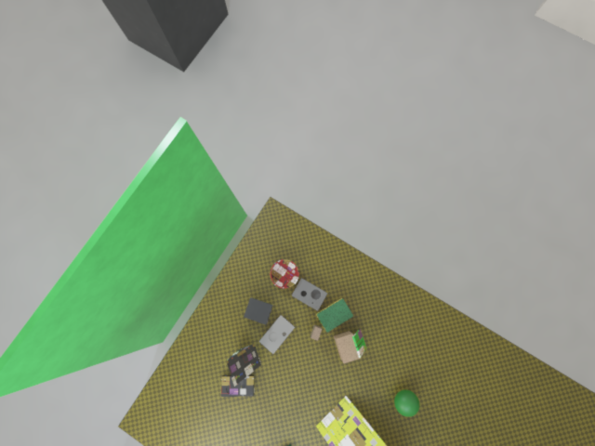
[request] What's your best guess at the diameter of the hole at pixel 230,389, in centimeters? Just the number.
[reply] 2.6
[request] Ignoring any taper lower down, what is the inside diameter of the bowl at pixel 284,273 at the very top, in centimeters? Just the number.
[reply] 7.9
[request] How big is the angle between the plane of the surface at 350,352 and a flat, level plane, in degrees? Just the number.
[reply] 0
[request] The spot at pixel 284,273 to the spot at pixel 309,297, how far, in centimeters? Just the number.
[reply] 10.4
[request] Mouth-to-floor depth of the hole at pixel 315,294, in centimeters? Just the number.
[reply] 1.4
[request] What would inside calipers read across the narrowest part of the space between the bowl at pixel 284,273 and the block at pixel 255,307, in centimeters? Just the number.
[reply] 5.4
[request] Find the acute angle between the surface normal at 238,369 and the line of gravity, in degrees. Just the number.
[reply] 74
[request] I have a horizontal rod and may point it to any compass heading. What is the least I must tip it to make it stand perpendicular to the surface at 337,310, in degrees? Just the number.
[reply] 90
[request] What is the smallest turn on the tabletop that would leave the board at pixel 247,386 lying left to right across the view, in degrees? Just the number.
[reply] 1
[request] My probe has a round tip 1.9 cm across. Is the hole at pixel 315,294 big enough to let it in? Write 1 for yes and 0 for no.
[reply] 1
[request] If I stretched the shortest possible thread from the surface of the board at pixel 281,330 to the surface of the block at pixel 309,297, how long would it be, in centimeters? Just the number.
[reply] 6.4
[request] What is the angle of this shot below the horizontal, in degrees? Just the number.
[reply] 78
